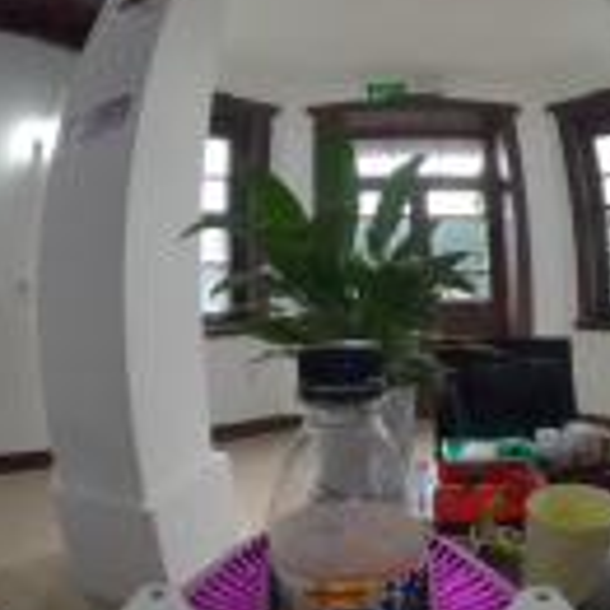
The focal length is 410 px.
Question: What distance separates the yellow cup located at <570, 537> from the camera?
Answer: Roughly 21.1 cm from the viewpoint.

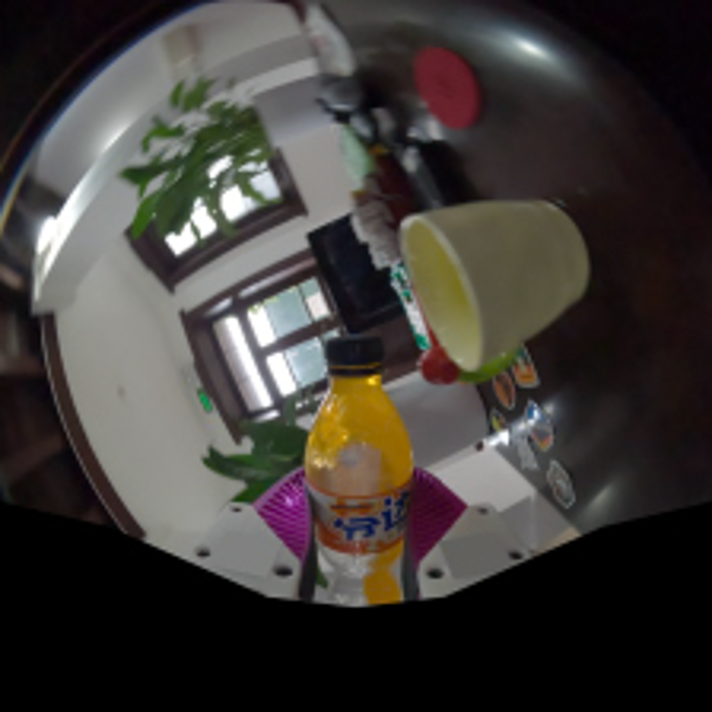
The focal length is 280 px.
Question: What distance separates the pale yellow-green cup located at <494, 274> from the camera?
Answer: Roughly 11.0 cm from the viewpoint.

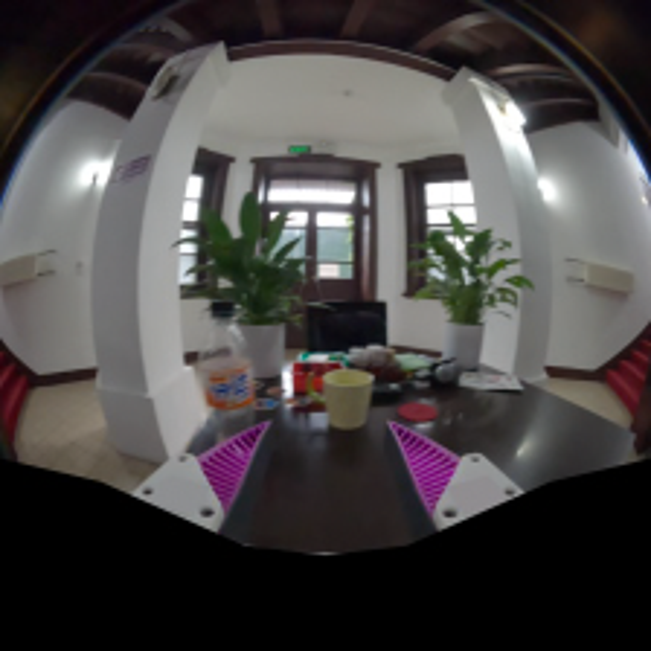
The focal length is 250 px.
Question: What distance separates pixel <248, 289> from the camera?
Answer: Roughly 66.6 cm from the viewpoint.

